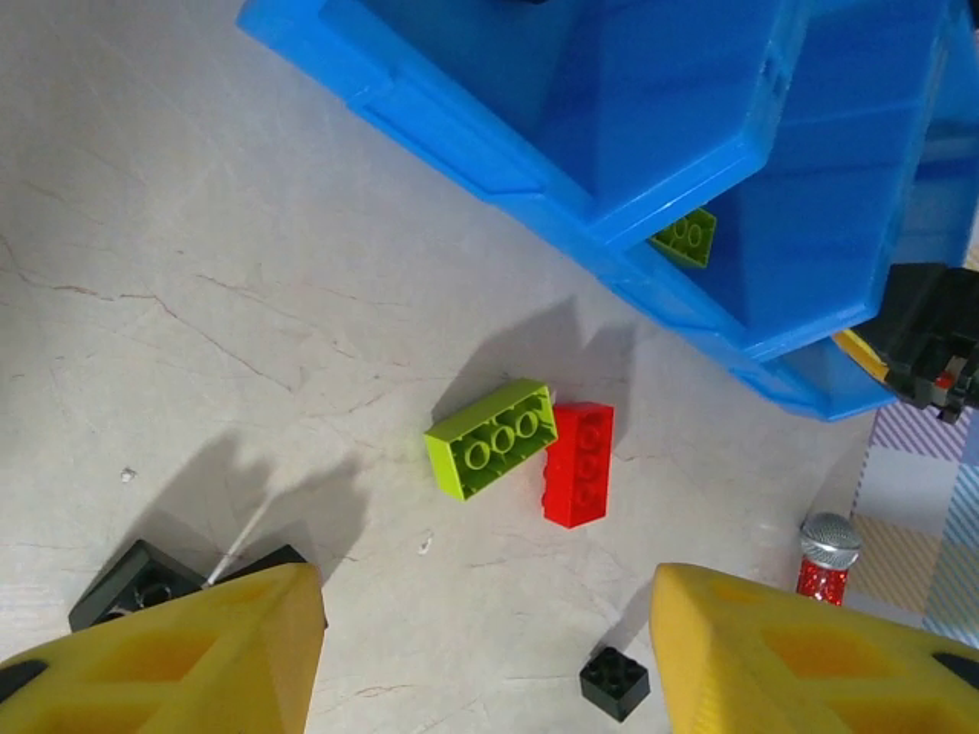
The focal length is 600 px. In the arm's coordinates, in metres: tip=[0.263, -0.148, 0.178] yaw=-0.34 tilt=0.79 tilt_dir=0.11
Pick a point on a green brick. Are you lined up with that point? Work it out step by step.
Green brick: pixel (490, 438)
Going straight down, the gripper lands at: (179, 424)
Offset right in the picture: about 0.127 m
Offset up in the picture: about -0.022 m
Picture right, in the arm's axes = (cos(yaw), sin(yaw)) = (cos(-0.34), sin(-0.34)) = (0.943, -0.333)
Picture up, in the arm's axes = (-sin(yaw), cos(yaw)) = (0.333, 0.943)
Move = offset right * picture right + offset up * picture up = 0.127 * (0.943, -0.333) + (-0.022) * (0.333, 0.943) = (0.112, -0.063) m
Goal = tip + move = (0.263, -0.148) + (0.112, -0.063) = (0.375, -0.211) m
Length of the move = sqrt(0.112^2 + (-0.063)^2) = 0.129 m
Lined up (within 0.02 m)? 0.129 >= 0.02, so no
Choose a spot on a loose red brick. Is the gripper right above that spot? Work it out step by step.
Loose red brick: pixel (578, 464)
Going straight down, the gripper lands at: (179, 424)
Offset right in the picture: about 0.188 m
Offset up in the picture: about -0.047 m
Picture right, in the arm's axes = (cos(yaw), sin(yaw)) = (cos(-0.34), sin(-0.34)) = (0.943, -0.333)
Picture up, in the arm's axes = (-sin(yaw), cos(yaw)) = (0.333, 0.943)
Move = offset right * picture right + offset up * picture up = 0.188 * (0.943, -0.333) + (-0.047) * (0.333, 0.943) = (0.162, -0.107) m
Goal = tip + move = (0.263, -0.148) + (0.162, -0.107) = (0.425, -0.255) m
Length of the move = sqrt(0.162^2 + (-0.107)^2) = 0.194 m
Lined up (within 0.02 m)? 0.194 >= 0.02, so no
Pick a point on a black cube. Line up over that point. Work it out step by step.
Black cube: pixel (612, 682)
Going straight down, the gripper lands at: (179, 424)
Offset right in the picture: about 0.229 m
Offset up in the picture: about -0.198 m
Picture right, in the arm's axes = (cos(yaw), sin(yaw)) = (cos(-0.34), sin(-0.34)) = (0.943, -0.333)
Picture up, in the arm's axes = (-sin(yaw), cos(yaw)) = (0.333, 0.943)
Move = offset right * picture right + offset up * picture up = 0.229 * (0.943, -0.333) + (-0.198) * (0.333, 0.943) = (0.150, -0.263) m
Goal = tip + move = (0.263, -0.148) + (0.150, -0.263) = (0.413, -0.411) m
Length of the move = sqrt(0.150^2 + (-0.263)^2) = 0.303 m
Lined up already (within 0.02 m)? 0.303 >= 0.02, so no
